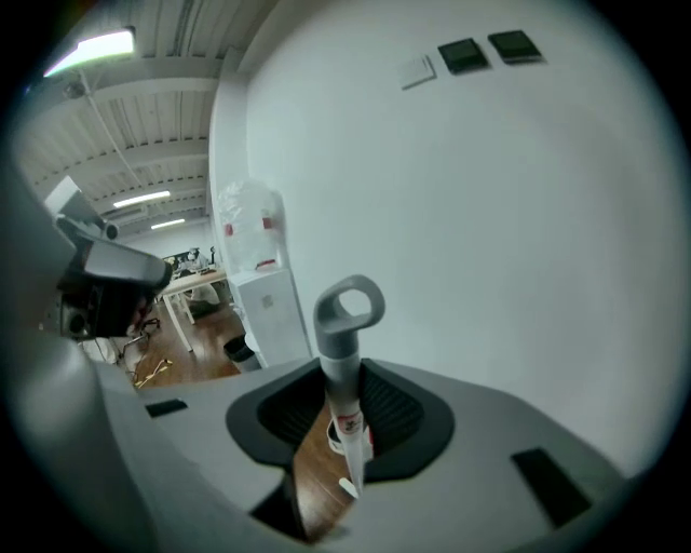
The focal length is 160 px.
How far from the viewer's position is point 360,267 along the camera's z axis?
1.636 feet

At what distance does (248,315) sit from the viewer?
2.274 ft

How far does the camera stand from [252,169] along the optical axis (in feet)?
2.992

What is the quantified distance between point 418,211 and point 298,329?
86.9cm

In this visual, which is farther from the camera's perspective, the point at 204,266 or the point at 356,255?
the point at 204,266

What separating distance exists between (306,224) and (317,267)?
18.3 cm

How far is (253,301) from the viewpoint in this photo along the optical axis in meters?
0.703

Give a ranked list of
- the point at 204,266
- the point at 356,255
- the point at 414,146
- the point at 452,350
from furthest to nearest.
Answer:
the point at 204,266 → the point at 356,255 → the point at 452,350 → the point at 414,146

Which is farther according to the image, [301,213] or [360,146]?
[301,213]

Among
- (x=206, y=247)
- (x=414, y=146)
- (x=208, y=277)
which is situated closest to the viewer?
(x=414, y=146)

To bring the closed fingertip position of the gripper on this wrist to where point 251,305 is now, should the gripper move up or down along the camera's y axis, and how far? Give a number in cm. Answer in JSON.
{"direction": "down", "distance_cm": 9.0}

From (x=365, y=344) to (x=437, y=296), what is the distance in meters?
0.343

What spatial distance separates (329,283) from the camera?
2.068 feet

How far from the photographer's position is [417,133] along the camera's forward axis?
0.271 m

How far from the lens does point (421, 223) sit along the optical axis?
0.333m

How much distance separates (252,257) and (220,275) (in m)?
1.326

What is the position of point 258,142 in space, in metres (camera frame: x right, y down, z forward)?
(-0.543, -0.828, 0.774)

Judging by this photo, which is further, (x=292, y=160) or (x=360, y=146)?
(x=292, y=160)

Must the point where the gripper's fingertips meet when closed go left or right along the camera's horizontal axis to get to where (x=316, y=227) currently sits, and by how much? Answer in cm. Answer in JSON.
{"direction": "left", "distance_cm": 10.2}

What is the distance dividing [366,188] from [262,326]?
2.516 feet

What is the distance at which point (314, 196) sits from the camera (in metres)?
0.555

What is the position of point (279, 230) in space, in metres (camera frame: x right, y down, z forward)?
(-0.355, -0.235, 0.814)

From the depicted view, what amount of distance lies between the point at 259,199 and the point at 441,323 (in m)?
0.891

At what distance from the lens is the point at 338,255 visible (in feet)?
1.808

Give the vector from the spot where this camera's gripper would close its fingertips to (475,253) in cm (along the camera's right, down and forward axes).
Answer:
(26.4, -9.6, 16.4)

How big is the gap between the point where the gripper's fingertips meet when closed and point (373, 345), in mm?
500

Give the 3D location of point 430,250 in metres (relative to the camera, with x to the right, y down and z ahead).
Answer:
(0.188, -0.055, 0.336)
